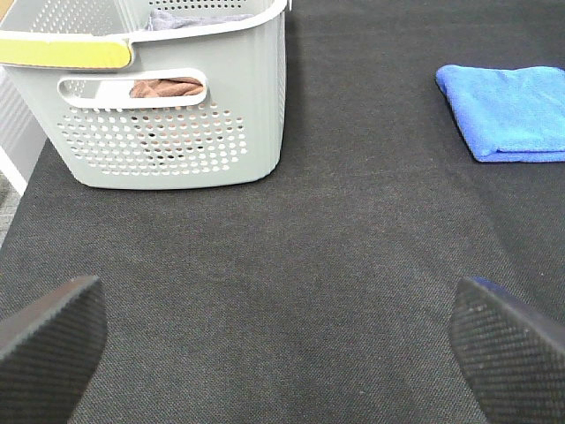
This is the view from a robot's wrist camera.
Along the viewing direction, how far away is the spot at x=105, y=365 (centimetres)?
34.2 cm

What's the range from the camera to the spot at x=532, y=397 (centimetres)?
9.0 cm

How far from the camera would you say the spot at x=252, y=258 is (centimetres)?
40.6 cm

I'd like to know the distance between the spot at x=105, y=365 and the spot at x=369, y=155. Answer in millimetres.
325 mm

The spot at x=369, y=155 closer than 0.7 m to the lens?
yes

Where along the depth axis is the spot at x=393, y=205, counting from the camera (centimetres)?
43.7 cm

